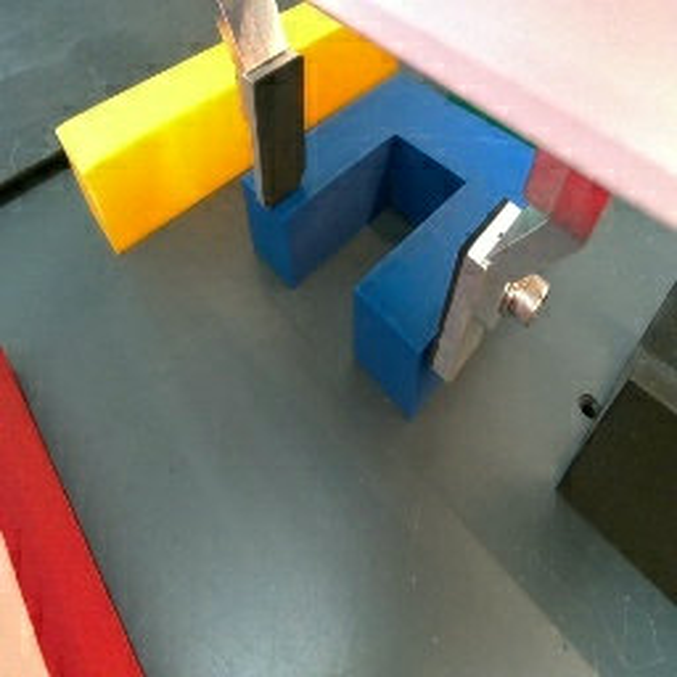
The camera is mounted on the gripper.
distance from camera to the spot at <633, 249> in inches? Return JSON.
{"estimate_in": 7.4}
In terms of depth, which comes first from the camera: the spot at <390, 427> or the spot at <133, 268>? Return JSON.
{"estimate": "spot at <390, 427>"}
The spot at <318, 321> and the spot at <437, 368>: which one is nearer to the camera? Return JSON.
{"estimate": "spot at <437, 368>"}
